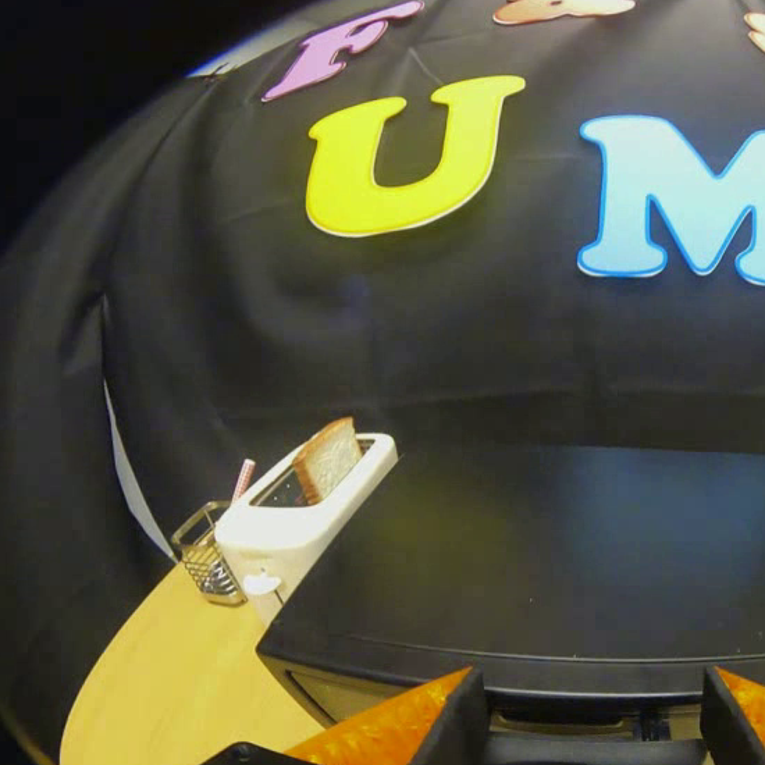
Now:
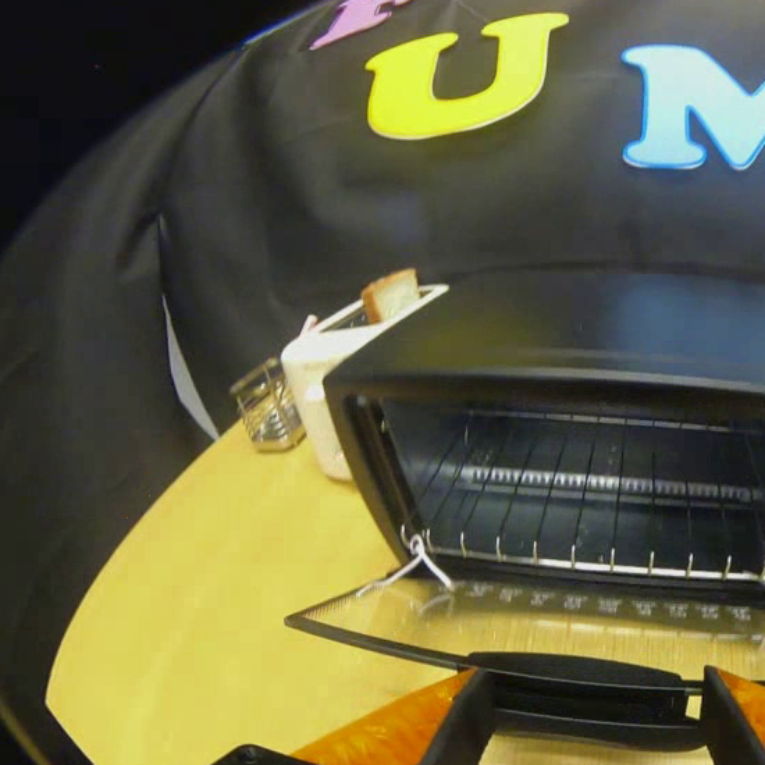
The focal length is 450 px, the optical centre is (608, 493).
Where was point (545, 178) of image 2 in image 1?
[491, 294]
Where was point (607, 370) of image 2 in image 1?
[562, 682]
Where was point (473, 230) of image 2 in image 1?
[415, 354]
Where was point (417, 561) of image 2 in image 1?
out of view
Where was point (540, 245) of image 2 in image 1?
[487, 374]
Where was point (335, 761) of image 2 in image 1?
on the gripper
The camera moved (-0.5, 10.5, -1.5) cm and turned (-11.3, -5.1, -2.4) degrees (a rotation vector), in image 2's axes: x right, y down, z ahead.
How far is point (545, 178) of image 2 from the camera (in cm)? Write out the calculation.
In image 1: (491, 294)
Lens distortion: too large to triangulate
Depth by eye ~ 44.0 cm
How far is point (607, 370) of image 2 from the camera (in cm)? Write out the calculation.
In image 1: (562, 682)
Lens distortion: too large to triangulate
Depth by eye ~ 17.7 cm
